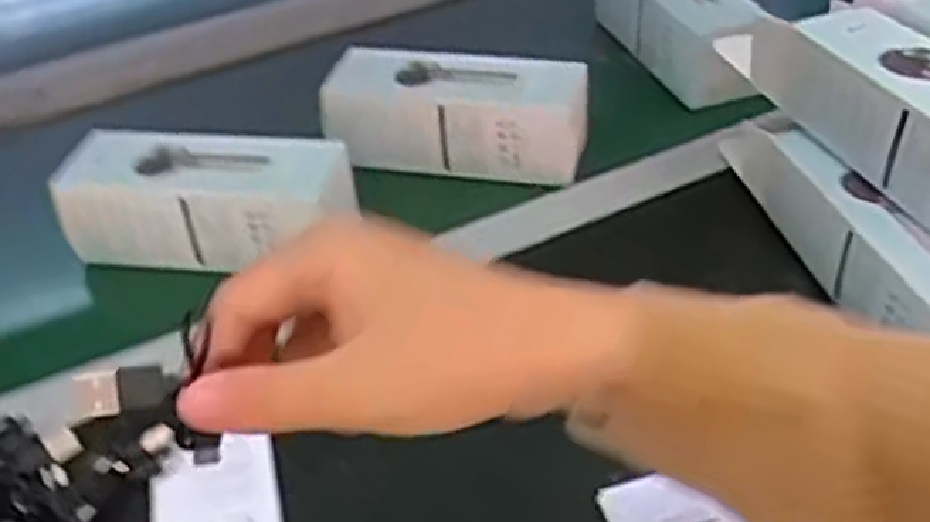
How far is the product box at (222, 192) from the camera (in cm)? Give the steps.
Edges: (51, 196), (359, 209)
Physical size ≈ 18.3 cm
Apparent size = √((359 - 51)² + (209 - 196)²) = 308 px
Focal length ≈ 1000 px
Distance from the camera = focal length × physical size / apparent size = 1000 × 18.3 / 308 = 59.4 cm
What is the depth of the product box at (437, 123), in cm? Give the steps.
Edges: (318, 106), (588, 125)
Physical size ≈ 17.6 cm
Apparent size = √((588 - 318)² + (125 - 106)²) = 271 px
Distance from the camera = focal length × physical size / apparent size = 1000 × 17.6 / 271 = 64.9 cm
